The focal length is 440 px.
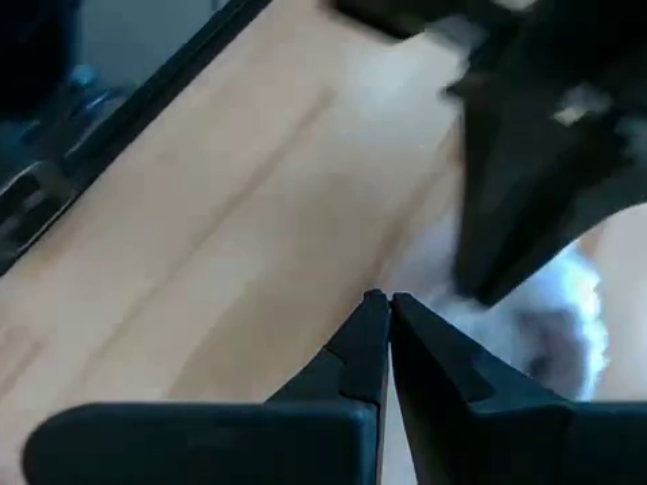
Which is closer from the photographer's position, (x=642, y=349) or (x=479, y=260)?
(x=479, y=260)

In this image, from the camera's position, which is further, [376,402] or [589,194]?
[589,194]

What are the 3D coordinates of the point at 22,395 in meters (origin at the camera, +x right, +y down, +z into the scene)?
(-0.134, 0.068, 0.204)

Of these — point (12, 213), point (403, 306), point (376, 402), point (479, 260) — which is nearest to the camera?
point (376, 402)

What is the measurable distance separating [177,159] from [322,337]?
12.1 cm

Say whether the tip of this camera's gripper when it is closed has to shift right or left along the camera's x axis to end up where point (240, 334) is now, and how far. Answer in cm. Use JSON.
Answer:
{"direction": "left", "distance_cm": 6.1}

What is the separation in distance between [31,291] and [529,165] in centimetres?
22.0

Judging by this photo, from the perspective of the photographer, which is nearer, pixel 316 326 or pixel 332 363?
pixel 332 363

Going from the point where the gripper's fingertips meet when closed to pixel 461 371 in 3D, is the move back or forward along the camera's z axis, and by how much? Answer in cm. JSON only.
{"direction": "back", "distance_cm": 4.3}

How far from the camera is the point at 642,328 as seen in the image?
0.259 m

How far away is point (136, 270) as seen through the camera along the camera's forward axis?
0.730ft

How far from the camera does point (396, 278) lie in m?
0.241

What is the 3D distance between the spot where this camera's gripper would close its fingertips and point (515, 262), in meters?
0.044

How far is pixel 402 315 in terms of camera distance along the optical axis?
0.090 m

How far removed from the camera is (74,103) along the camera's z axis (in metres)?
0.233

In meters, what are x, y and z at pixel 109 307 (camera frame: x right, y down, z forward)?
(-0.102, 0.031, 0.217)

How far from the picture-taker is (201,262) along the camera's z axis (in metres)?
0.228

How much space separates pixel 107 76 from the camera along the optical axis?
240mm

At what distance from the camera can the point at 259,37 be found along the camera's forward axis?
0.851ft

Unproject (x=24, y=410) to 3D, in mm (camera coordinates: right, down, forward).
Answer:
(-132, 75, 203)

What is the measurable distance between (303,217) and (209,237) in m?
0.050

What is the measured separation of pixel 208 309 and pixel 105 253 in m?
0.056

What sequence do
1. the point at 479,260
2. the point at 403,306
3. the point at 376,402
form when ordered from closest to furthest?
the point at 376,402
the point at 403,306
the point at 479,260

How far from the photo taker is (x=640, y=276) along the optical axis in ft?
0.874

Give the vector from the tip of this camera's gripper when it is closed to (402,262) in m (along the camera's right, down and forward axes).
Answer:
(0.025, -0.008, 0.136)

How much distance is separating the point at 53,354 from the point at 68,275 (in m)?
0.037

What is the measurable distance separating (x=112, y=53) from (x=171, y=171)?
73 mm
